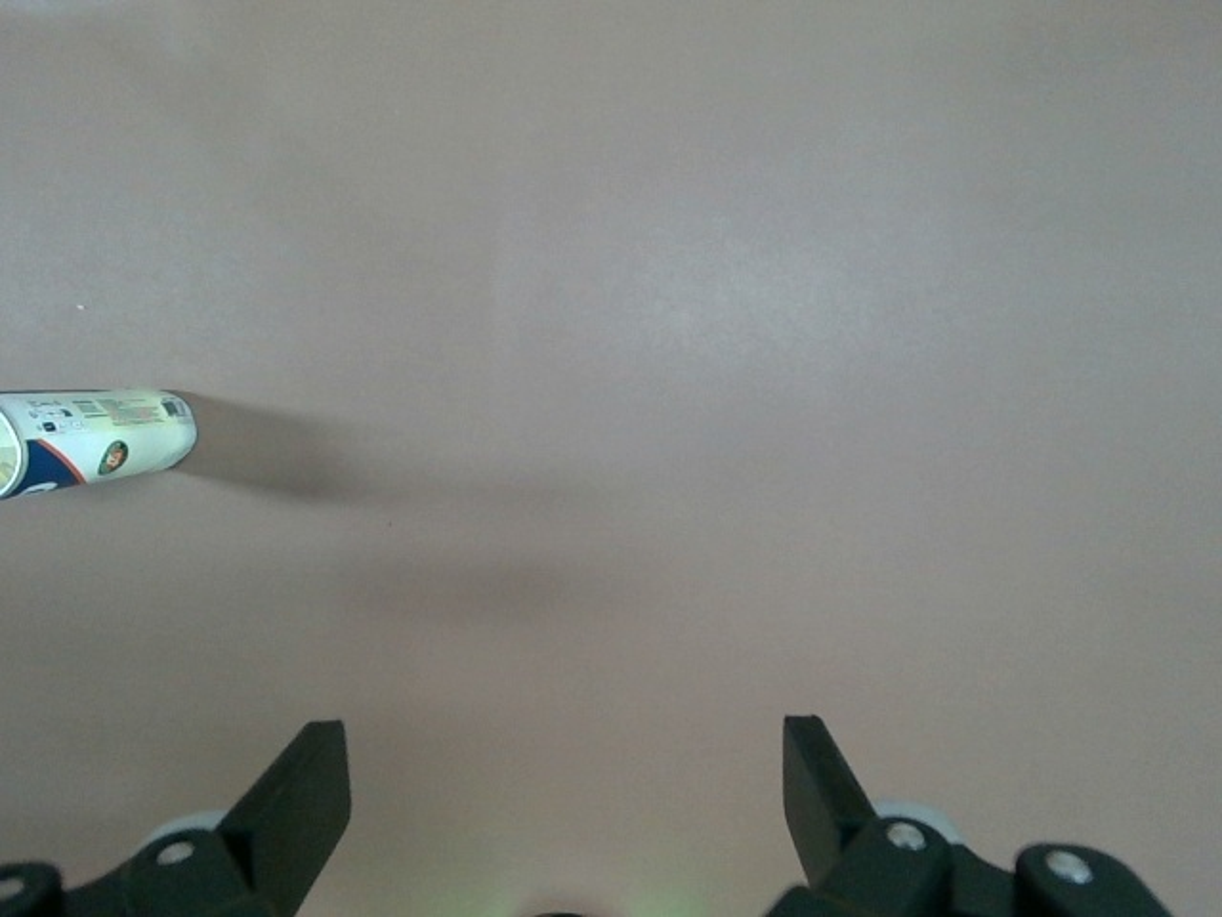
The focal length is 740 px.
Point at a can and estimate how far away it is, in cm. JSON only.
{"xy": [62, 438], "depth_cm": 50.2}
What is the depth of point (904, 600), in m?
0.683
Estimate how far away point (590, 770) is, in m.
0.707
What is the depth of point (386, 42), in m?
0.626
